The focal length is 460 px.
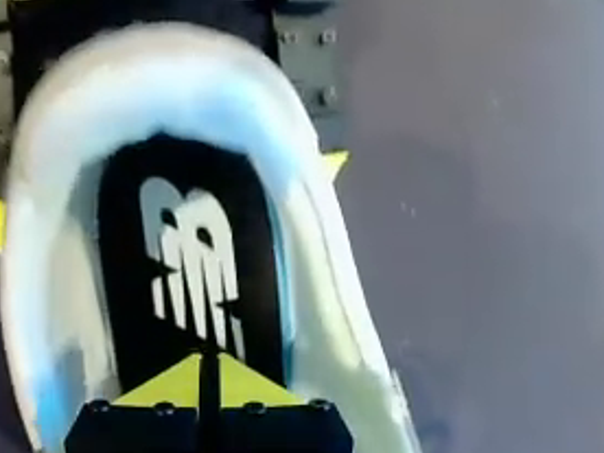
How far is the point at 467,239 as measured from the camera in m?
0.223

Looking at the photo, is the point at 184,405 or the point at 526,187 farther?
the point at 526,187

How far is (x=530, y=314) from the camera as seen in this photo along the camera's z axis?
245 mm

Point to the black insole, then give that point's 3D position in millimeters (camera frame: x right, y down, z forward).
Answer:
(187, 237), at (-35, 3, 137)

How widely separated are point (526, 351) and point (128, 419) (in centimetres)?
23.8

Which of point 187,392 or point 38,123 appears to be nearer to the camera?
point 38,123

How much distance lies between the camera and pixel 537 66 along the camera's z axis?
0.238 m

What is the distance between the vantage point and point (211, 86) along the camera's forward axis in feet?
0.204

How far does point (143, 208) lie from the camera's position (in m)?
0.135

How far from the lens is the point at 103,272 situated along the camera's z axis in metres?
0.135

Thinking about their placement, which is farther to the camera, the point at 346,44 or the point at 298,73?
the point at 346,44

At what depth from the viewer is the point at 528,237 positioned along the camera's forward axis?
0.785 ft

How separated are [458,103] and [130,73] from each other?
7.67 inches

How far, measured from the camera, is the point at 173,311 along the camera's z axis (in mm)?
139

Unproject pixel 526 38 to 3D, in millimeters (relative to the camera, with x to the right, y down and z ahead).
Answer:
(138, -105, 235)

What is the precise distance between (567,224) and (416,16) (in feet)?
0.506

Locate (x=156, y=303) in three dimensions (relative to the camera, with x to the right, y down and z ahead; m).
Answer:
(-0.045, 0.025, 0.138)

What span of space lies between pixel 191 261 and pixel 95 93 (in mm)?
87
